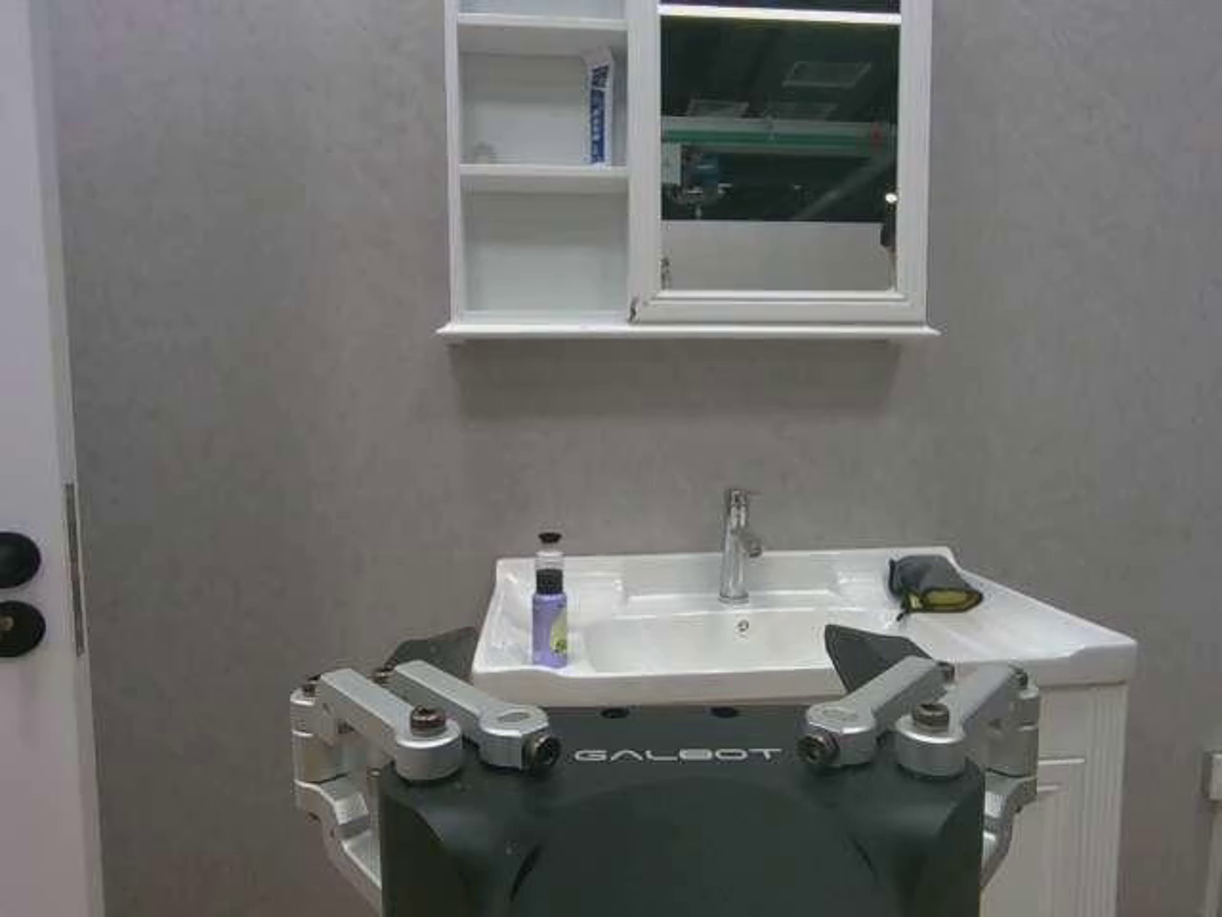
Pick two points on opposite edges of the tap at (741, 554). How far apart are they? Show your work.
Actual span ≈ 19.3 cm
Edge pixels: (739, 603), (745, 490)
Span in the image = sqrt((745 - 739)^2 + (603 - 490)^2) = 113 px
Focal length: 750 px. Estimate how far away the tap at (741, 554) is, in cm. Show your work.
Depth = focal length * actual span / span in the image = 750 * 19.3 / 113 = 128.1 cm
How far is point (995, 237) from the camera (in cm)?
130.4
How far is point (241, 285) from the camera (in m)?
1.214
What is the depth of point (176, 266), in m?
1.204
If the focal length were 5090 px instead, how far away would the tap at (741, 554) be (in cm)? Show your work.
Depth = focal length * actual span / span in the image = 5090 * 19.3 / 113 = 869.4 cm
